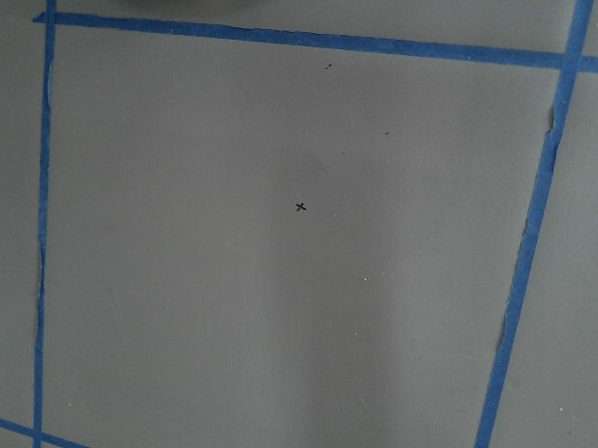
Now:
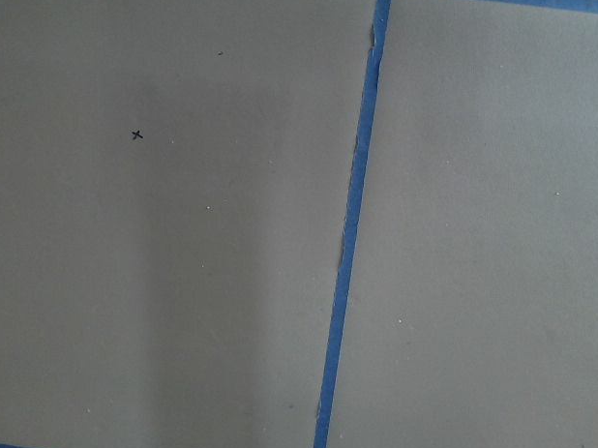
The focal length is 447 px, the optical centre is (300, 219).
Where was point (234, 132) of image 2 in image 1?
[396, 208]
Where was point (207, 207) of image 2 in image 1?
[364, 279]
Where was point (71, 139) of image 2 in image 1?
[239, 208]
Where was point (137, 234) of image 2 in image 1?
[295, 299]
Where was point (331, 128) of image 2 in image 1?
[499, 209]
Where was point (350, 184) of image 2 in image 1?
[516, 267]
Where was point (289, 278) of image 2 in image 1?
[443, 354]
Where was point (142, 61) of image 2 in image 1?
[310, 139]
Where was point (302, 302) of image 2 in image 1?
[455, 379]
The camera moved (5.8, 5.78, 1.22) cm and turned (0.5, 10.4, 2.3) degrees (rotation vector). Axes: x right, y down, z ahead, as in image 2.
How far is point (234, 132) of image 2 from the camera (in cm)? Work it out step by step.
Same point in image 1: (396, 208)
Lens distortion: small
Corrected for the turn = (396, 208) rotated by (-0.5, -10.4, -2.3) degrees = (313, 210)
Disparity in x = 313 - 234 = 79 px
Pixels from centre = 313 - 300 = 13 px
Depth = (focal length * move right - pixels from centre * move ahead) / disparity = (447 * 5.8 - 13 * 1.22) / 79 = (2592.6 - 15.86) / 79 = 2576.74 / 79 = 32.6 cm
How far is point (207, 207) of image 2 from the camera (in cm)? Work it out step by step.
Same point in image 1: (364, 279)
Lens distortion: small
Corrected for the turn = (364, 279) rotated by (-0.5, -10.4, -2.3) degrees = (285, 281)
Disparity in x = 285 - 207 = 78 px
Pixels from centre = 285 - 300 = -15 px
Depth = (focal length * move right - pixels from centre * move ahead) / disparity = (447 * 5.8 - (-15) * 1.22) / 78 = (2592.6 - (-18.3)) / 78 = 2610.9 / 78 = 33.5 cm
